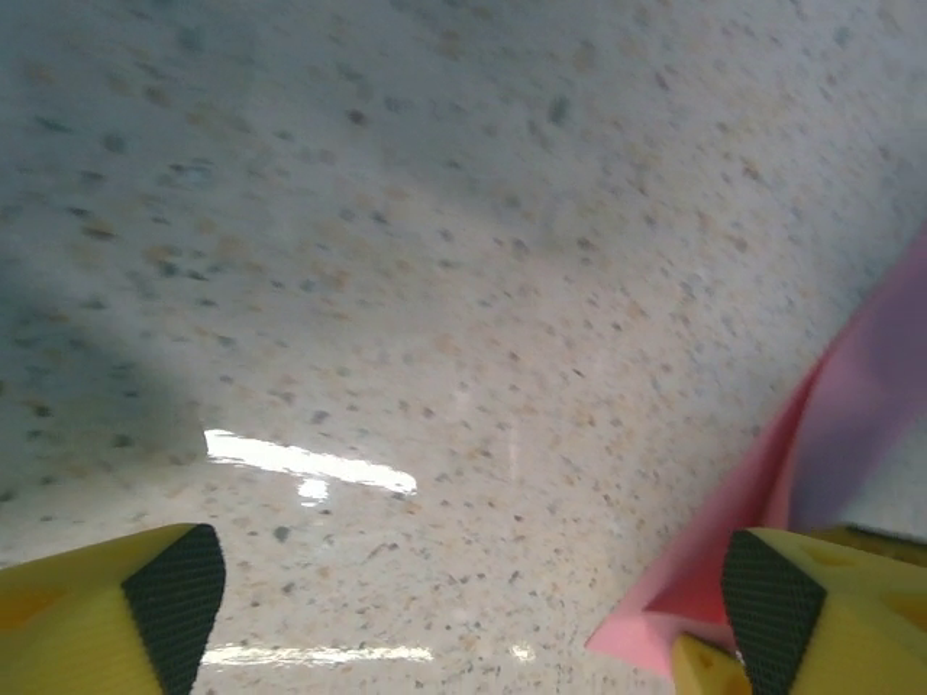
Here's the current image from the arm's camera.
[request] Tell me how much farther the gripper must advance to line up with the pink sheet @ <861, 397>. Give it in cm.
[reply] Estimated 12.0 cm.
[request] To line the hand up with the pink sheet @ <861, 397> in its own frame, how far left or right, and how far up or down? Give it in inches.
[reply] It's 6.0 in to the right and 1.7 in down.
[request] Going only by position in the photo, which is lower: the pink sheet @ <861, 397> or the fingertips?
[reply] The fingertips are lower in the photo.
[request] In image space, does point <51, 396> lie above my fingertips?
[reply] Yes.
